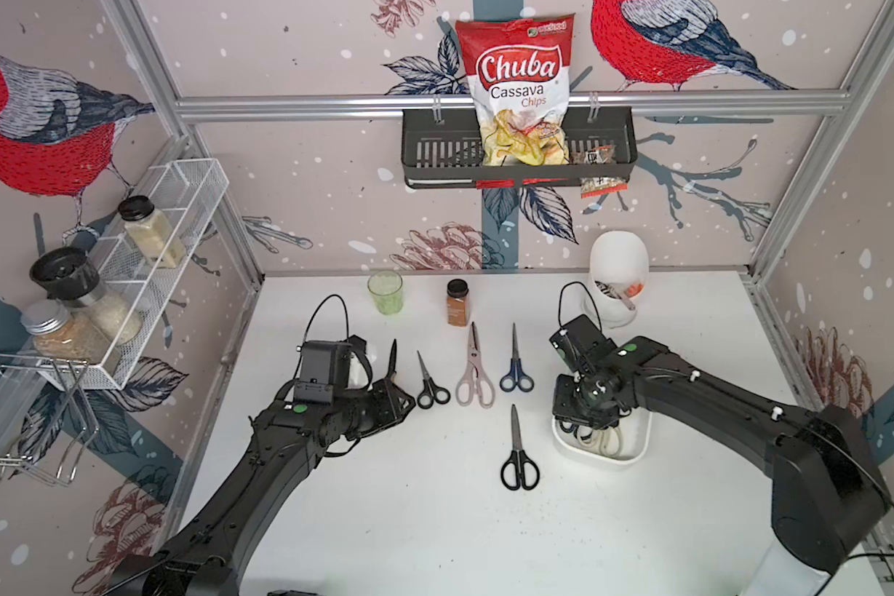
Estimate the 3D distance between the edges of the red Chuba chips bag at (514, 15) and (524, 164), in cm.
22.1
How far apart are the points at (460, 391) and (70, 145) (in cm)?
72.4
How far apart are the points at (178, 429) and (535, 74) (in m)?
0.900
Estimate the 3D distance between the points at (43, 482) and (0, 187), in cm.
35.8
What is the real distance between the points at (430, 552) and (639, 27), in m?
0.927
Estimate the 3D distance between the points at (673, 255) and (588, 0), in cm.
61.1
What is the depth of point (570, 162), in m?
0.933
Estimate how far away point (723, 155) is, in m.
1.082
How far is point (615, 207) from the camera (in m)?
1.178
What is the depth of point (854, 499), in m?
0.484
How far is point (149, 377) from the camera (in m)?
0.906
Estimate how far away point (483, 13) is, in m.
0.869
